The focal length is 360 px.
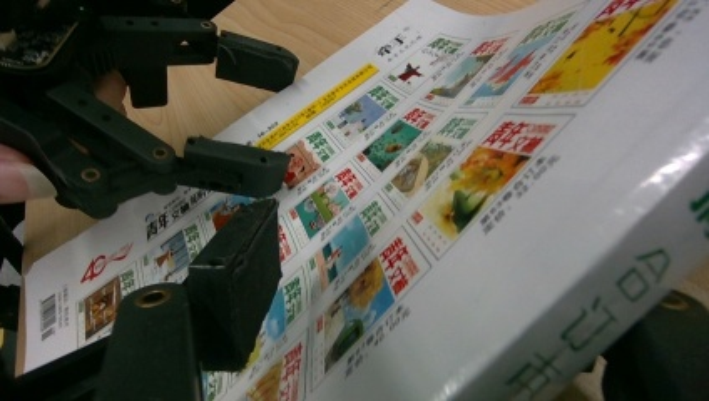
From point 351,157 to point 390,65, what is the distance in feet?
0.183

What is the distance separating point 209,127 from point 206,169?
12.1 cm

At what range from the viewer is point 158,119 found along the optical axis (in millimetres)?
278

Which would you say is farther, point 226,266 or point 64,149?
point 64,149

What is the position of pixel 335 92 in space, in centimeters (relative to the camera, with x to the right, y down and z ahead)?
(-0.9, -5.4, 18.1)

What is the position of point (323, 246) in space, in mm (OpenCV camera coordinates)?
(-11, 17, 137)

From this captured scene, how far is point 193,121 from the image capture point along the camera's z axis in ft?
0.843

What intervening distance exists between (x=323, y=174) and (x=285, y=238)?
32 mm

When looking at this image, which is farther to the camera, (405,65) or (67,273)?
(67,273)

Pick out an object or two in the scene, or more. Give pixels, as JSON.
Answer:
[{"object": "book", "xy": [467, 167]}]

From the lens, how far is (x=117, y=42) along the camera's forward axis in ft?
0.512

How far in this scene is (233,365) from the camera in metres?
0.073

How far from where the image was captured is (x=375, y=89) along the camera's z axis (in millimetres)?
172

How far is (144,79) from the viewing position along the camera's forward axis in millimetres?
179

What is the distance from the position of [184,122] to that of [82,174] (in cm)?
15.6

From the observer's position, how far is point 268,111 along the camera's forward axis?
0.191 meters

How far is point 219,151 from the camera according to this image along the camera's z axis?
135mm

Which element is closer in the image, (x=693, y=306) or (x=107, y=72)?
(x=693, y=306)
